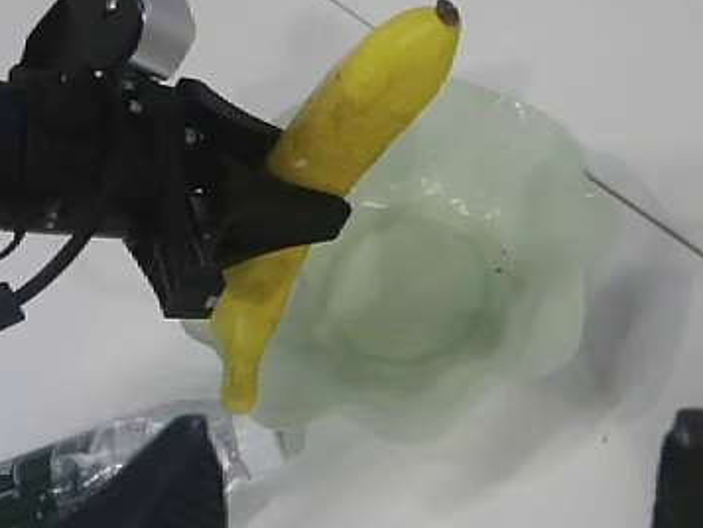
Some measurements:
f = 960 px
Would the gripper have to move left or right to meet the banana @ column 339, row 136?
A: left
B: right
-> A
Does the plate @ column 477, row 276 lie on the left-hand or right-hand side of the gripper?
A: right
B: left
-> A
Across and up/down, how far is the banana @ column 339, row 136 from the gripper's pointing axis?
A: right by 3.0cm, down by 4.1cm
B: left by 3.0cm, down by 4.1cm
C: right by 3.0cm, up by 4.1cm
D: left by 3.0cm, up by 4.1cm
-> B
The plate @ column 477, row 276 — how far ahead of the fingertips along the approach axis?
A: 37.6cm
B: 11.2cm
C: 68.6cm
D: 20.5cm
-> A
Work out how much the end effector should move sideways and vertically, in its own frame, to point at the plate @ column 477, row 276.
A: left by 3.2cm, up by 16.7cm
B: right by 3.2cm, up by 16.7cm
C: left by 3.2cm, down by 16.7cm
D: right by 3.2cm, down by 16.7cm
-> D
